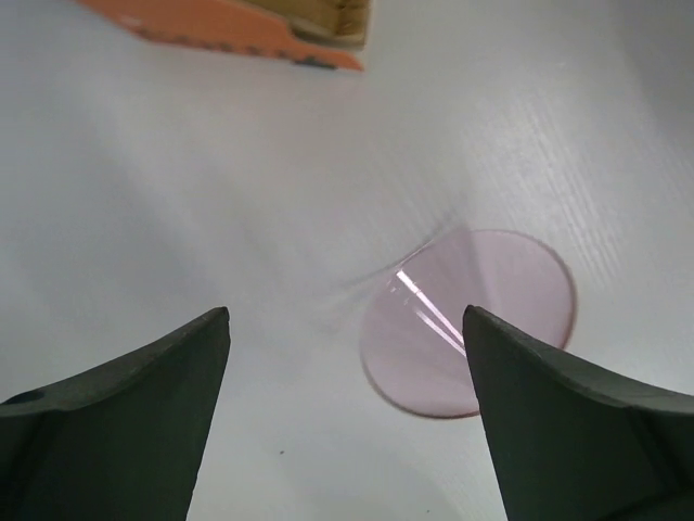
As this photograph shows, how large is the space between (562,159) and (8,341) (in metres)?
0.37

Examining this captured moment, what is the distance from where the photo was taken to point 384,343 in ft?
0.92

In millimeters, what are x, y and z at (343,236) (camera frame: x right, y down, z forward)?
(-5, -17, 263)

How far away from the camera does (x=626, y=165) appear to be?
258 mm

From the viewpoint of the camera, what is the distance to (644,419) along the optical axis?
58mm

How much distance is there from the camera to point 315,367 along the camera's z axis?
282 mm

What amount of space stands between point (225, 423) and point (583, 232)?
10.59 inches

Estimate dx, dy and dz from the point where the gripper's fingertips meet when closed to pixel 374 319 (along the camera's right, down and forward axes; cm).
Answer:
(1.7, 1.8, 12.7)

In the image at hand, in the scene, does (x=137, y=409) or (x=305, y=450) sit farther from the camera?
(x=305, y=450)

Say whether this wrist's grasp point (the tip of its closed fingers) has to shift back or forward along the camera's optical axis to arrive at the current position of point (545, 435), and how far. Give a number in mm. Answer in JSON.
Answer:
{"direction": "back", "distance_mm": 62}

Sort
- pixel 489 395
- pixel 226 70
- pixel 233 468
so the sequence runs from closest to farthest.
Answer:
pixel 489 395 < pixel 226 70 < pixel 233 468

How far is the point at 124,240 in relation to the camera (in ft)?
0.85

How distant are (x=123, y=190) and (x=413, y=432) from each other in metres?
0.25

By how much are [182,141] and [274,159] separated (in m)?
0.06

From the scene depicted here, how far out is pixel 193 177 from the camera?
0.828 ft

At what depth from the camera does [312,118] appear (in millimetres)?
247

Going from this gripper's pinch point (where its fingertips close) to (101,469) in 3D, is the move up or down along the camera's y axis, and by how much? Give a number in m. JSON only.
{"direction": "down", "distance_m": 0.018}

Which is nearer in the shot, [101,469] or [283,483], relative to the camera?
[101,469]

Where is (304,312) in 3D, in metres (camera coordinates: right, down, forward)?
(-0.030, 0.031, 0.273)

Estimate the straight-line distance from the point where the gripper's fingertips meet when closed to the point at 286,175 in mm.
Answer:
131

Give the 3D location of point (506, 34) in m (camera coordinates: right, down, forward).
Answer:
(0.089, -0.131, 0.240)

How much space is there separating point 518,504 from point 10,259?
0.994 ft

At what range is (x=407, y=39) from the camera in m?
0.24

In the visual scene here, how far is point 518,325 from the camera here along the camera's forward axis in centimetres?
28.0

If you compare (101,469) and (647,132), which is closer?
(101,469)

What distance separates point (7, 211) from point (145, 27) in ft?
0.47

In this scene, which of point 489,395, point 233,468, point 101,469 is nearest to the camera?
point 101,469
